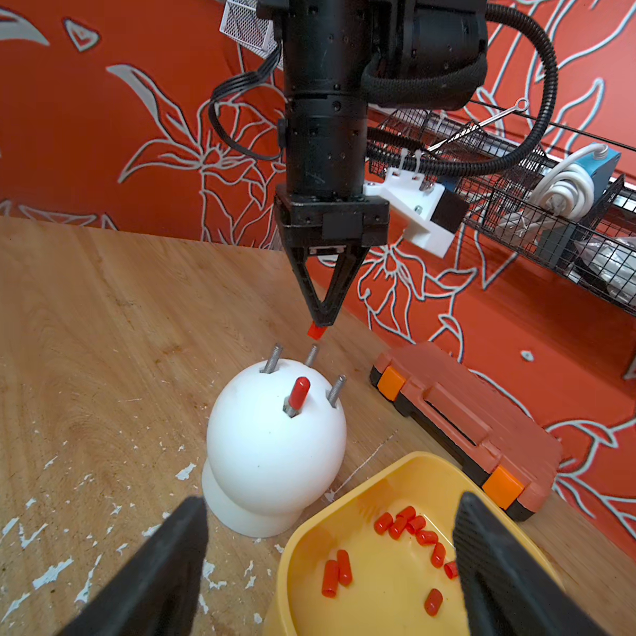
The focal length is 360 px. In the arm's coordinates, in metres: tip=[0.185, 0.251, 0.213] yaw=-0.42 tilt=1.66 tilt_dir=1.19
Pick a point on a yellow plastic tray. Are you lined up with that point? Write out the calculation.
Yellow plastic tray: at (379, 606)
Where the gripper would land if lowered vertically: below the image
Gap right in the image ≈ 0.129 m
Gap up in the image ≈ 0.117 m
Image right, in the arm's axes = (cos(yaw), sin(yaw)) = (cos(-0.42), sin(-0.42)) = (0.913, -0.408)
Image up, in the arm's axes = (-sin(yaw), cos(yaw)) = (0.408, 0.913)
Move = gap right · image right + gap up · image up = 0.129 · (0.913, -0.408) + 0.117 · (0.408, 0.913) = (0.166, 0.054) m
Goal = tip + move = (0.185, 0.251) + (0.166, 0.054) = (0.351, 0.305) m
Distance to move = √(0.166² + 0.054²) = 0.175 m
Lined up (within 0.02 m)? 0.175 ≥ 0.02, so no
